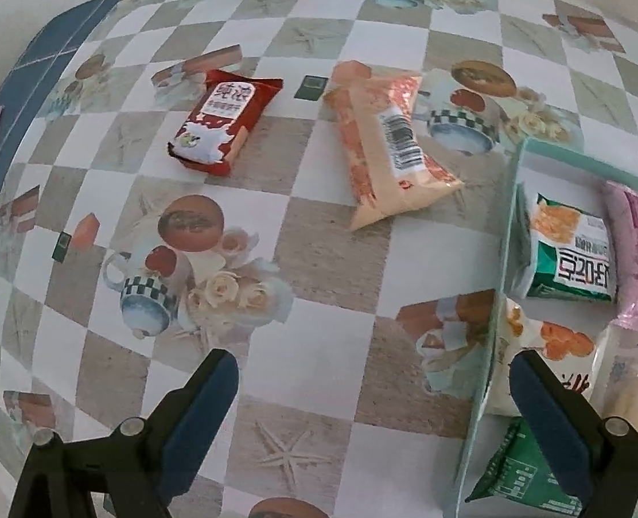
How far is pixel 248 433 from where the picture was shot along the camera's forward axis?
18.2cm

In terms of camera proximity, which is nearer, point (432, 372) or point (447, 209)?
point (432, 372)

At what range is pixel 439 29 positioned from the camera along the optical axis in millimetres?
246

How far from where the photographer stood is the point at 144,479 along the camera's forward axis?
0.181 ft

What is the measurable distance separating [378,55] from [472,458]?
0.29 metres

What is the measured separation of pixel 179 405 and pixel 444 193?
0.16 metres

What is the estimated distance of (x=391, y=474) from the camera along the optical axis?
164mm

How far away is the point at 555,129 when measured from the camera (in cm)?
20.4

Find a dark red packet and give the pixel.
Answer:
(224,123)

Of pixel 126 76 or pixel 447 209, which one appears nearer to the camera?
pixel 447 209

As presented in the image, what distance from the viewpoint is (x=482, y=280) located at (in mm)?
186

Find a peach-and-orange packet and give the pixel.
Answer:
[391,149]

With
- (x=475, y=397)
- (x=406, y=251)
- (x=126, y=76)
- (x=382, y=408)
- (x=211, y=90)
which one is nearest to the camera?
(x=475, y=397)

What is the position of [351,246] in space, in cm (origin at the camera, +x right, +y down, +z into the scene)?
(1.9, -0.7, 20.3)

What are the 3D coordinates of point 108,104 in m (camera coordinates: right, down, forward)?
(-0.215, -0.149, 0.280)

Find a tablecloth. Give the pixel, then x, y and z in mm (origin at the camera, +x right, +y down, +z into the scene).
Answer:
(327, 258), at (5, 0, 203)

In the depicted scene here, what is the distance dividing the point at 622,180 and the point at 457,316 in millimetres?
151

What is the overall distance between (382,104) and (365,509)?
22.7cm

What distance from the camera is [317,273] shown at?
0.20 m

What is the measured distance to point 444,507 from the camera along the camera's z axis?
0.15m
